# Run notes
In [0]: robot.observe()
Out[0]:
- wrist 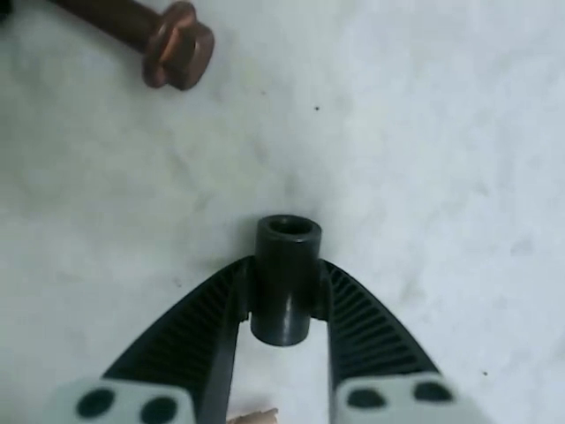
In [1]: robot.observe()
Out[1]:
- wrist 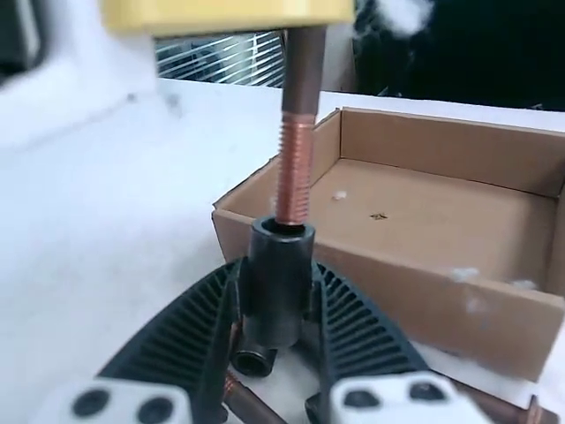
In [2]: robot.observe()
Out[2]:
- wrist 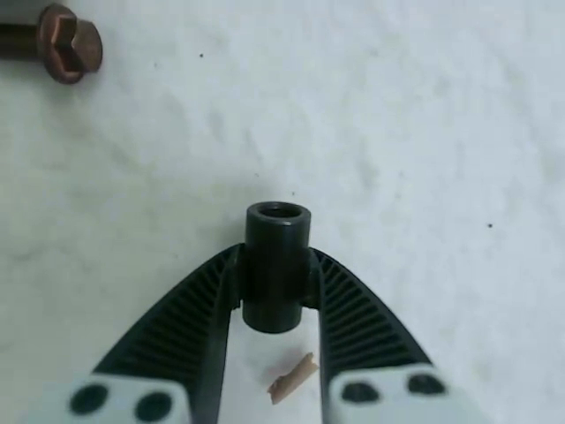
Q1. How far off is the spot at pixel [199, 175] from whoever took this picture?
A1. 13.2 cm.

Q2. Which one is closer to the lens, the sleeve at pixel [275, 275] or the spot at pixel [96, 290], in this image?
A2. The sleeve at pixel [275, 275].

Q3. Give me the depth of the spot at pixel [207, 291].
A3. 10.7 cm.

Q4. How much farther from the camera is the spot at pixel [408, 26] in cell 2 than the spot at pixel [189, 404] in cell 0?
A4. 5.5 cm.

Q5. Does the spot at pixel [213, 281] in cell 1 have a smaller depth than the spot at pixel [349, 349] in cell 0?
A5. No.

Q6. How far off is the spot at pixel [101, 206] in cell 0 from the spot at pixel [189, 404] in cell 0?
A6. 6.8 cm.

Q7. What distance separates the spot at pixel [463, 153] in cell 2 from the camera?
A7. 13.2 cm.

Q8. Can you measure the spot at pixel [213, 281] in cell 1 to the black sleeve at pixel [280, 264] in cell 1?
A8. 2.0 cm.

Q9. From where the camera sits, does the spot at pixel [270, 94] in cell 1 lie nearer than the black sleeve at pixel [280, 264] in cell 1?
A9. No.

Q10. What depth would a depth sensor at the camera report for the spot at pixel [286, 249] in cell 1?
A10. 11.6 cm.

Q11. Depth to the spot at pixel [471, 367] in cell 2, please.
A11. 14.0 cm.

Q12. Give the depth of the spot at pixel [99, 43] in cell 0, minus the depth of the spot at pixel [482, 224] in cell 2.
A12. -3.3 cm.

